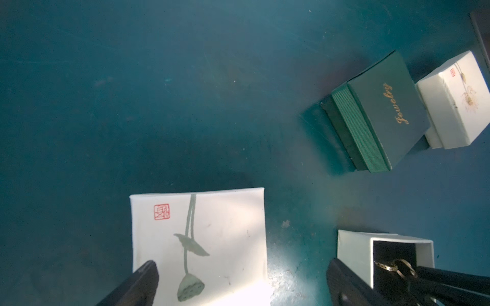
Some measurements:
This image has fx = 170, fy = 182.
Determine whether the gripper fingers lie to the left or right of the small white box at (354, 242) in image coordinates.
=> Left
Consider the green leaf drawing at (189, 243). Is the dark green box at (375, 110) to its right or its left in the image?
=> Right
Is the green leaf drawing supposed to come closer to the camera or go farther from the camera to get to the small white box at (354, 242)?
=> Farther
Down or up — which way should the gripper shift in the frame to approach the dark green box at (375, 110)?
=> Up
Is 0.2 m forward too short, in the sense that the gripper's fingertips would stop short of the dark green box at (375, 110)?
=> No
